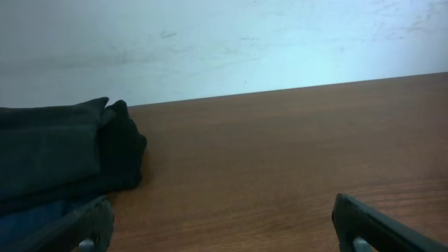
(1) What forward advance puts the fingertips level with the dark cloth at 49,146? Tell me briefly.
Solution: Along the tool axis, the dark cloth at 49,146 sits beyond the tool tip by 16.5cm.
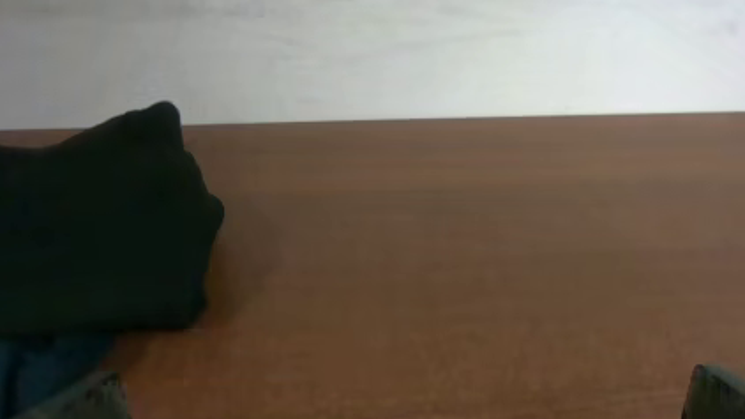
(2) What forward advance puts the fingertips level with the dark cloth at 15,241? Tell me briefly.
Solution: Along the tool axis, the dark cloth at 15,241 sits beyond the tool tip by 22.9cm.
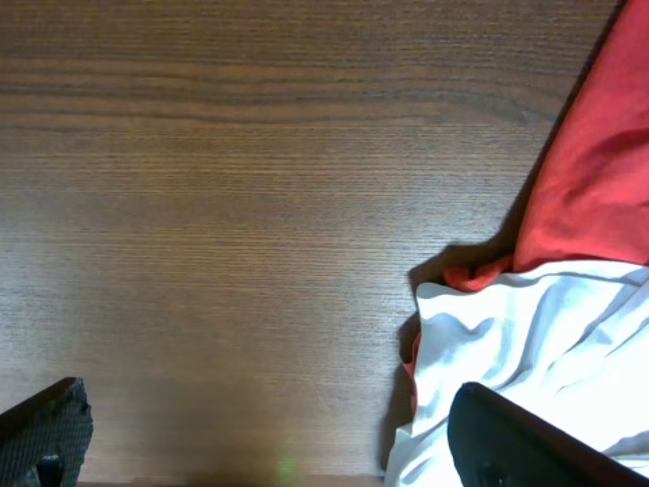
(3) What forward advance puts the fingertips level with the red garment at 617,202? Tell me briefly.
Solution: Along the tool axis, the red garment at 617,202 sits beyond the tool tip by 14.5cm.
